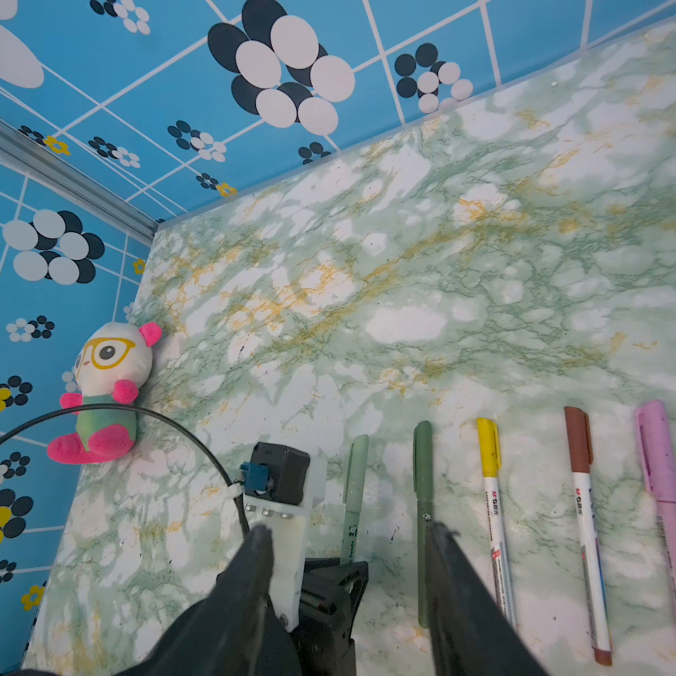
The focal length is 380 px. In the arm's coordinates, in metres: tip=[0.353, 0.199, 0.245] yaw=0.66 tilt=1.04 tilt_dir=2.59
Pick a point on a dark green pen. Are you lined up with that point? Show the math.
Dark green pen: at (422, 435)
Going straight down, the gripper lands at: (507, 535)
Error right in the image ≈ -0.052 m
Error up in the image ≈ 0.070 m
Image right, in the arm's axes = (cos(yaw), sin(yaw)) = (cos(0.66), sin(0.66)) = (0.790, 0.613)
Image up, in the arm's axes = (-sin(yaw), cos(yaw)) = (-0.613, 0.790)
Move = error right × image right + error up × image up = -0.052 × (0.790, 0.613) + 0.070 × (-0.613, 0.790) = (-0.084, 0.023) m
Goal = tip + move = (0.353, 0.199) + (-0.084, 0.023) = (0.269, 0.222) m
Distance to move = √((-0.084)² + 0.023²) = 0.087 m
Lined up (within 0.02 m)? 0.087 ≥ 0.02, so no
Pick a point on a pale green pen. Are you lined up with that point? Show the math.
Pale green pen: at (357, 456)
Going straight down, the gripper lands at: (507, 535)
Error right in the image ≈ -0.113 m
Error up in the image ≈ 0.060 m
Image right, in the arm's axes = (cos(yaw), sin(yaw)) = (cos(0.66), sin(0.66)) = (0.790, 0.613)
Image up, in the arm's axes = (-sin(yaw), cos(yaw)) = (-0.613, 0.790)
Move = error right × image right + error up × image up = -0.113 × (0.790, 0.613) + 0.060 × (-0.613, 0.790) = (-0.126, -0.022) m
Goal = tip + move = (0.353, 0.199) + (-0.126, -0.022) = (0.227, 0.177) m
Distance to move = √((-0.126)² + (-0.022)²) = 0.128 m
Lined up (within 0.02 m)? 0.128 ≥ 0.02, so no
